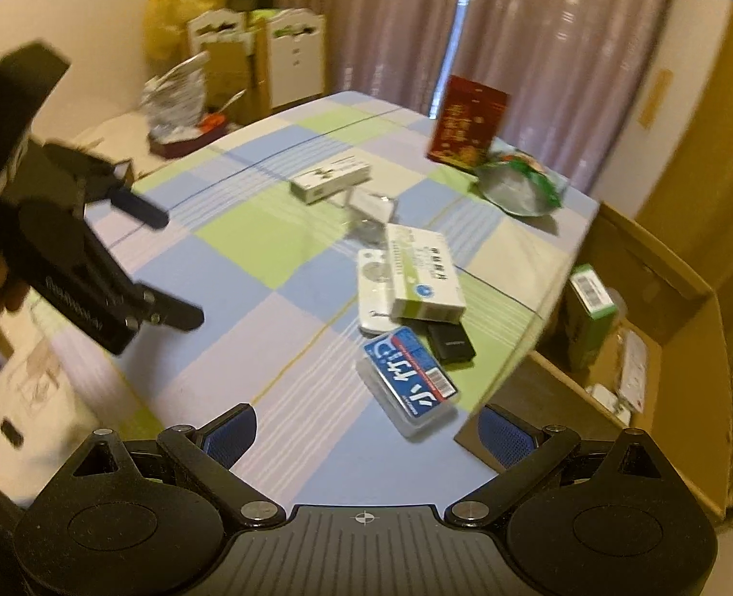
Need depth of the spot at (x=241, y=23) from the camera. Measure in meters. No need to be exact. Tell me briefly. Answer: The spot at (x=241, y=23) lies at roughly 1.17m from the camera.
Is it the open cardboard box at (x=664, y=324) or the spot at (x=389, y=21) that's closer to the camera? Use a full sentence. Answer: Depth-wise, of the open cardboard box at (x=664, y=324) and the spot at (x=389, y=21), the nearer is the open cardboard box at (x=664, y=324).
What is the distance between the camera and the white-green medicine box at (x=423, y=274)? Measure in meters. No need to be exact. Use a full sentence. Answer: The z-distance from the camera to the white-green medicine box at (x=423, y=274) is 0.34m.
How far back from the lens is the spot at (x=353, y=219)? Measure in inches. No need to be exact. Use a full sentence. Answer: Along the camera's viewing axis, the spot at (x=353, y=219) is 16in out.
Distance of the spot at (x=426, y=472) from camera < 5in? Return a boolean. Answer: False
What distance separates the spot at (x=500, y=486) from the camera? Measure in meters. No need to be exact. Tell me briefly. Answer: Measured from the camera, the spot at (x=500, y=486) is 0.06m away.
